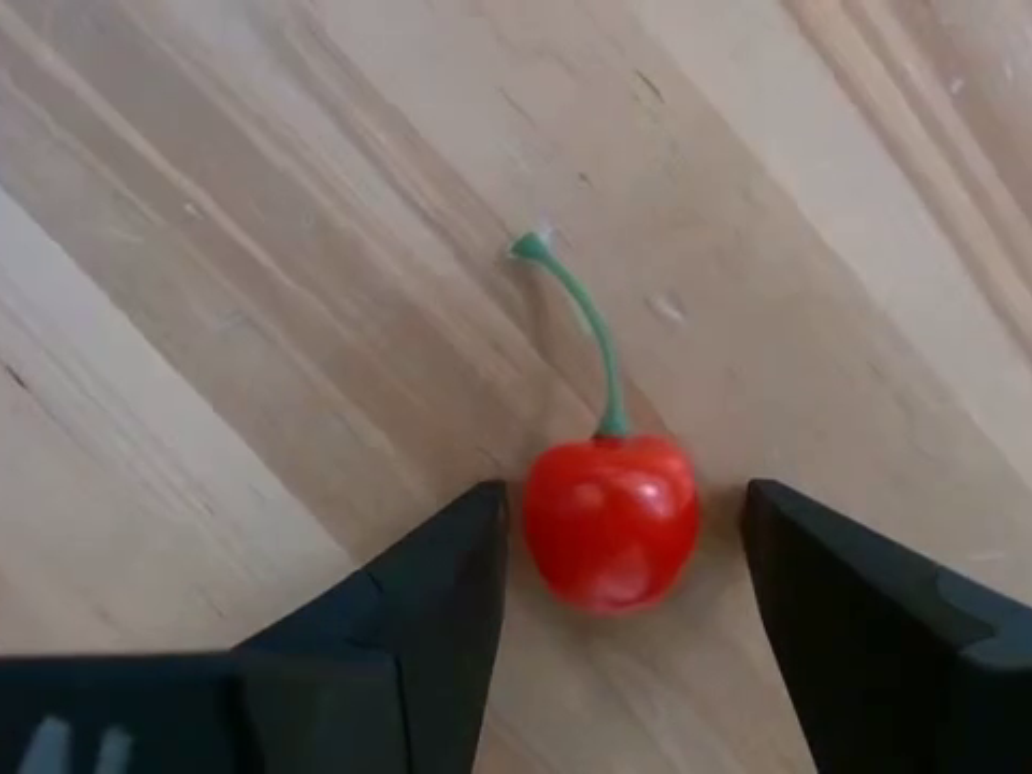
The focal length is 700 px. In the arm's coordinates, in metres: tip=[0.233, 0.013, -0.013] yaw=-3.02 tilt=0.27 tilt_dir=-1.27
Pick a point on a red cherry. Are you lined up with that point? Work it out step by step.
Red cherry: pixel (611, 517)
Where the gripper would land: (636, 511)
Error right in the picture ≈ -0.005 m
Error up in the picture ≈ 0.004 m
Picture right, in the arm's axes = (cos(yaw), sin(yaw)) = (cos(-3.02), sin(-3.02)) = (-0.993, -0.121)
Picture up, in the arm's axes = (-sin(yaw), cos(yaw)) = (0.121, -0.993)
Move = error right · picture right + error up · picture up = -0.005 · (-0.993, -0.121) + 0.004 · (0.121, -0.993) = (0.005, -0.003) m
Target = tip + move = (0.233, 0.013) + (0.005, -0.003) = (0.238, 0.010) m
Length of the move = √(0.005² + (-0.003)²) = 0.006 m
Lined up (within 0.02 m)? 0.006 < 0.02, so yes
